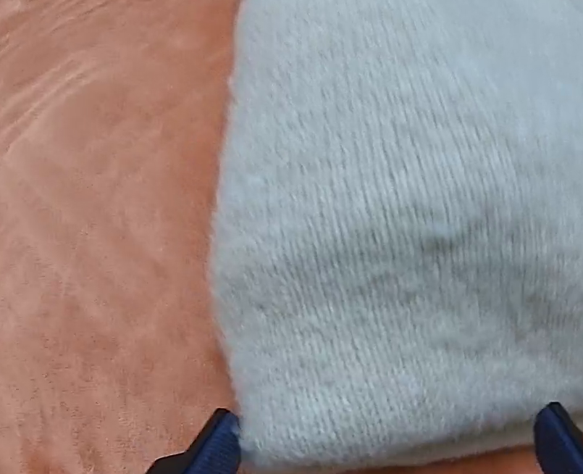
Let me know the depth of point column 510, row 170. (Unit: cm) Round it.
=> 11cm.
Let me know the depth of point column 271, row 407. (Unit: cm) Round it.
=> 11cm.
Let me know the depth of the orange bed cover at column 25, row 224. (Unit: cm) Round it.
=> 19cm.
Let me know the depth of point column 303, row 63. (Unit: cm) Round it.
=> 13cm.
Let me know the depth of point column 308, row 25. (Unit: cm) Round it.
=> 13cm.
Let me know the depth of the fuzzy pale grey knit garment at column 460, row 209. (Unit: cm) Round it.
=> 10cm.
